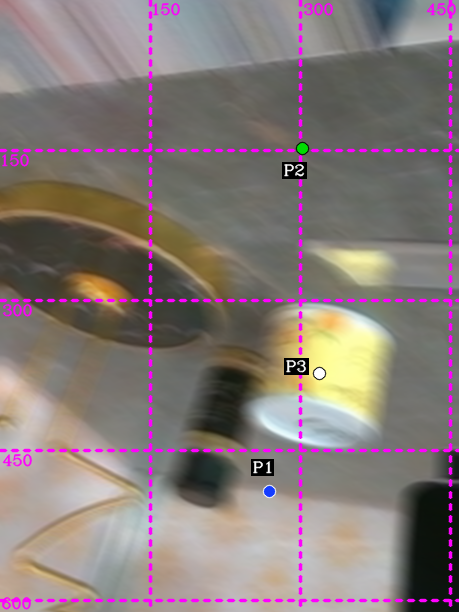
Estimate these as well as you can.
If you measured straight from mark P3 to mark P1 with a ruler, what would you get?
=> The straight-line distance between mark P3 and mark P1 is 49.8 centimetres.
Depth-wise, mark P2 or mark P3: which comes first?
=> Of mark P2 and mark P3, the one in front from the camera's view is mark P2.
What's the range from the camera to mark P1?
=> Mark P1 has a depth from the camera of 89.2 centimetres.
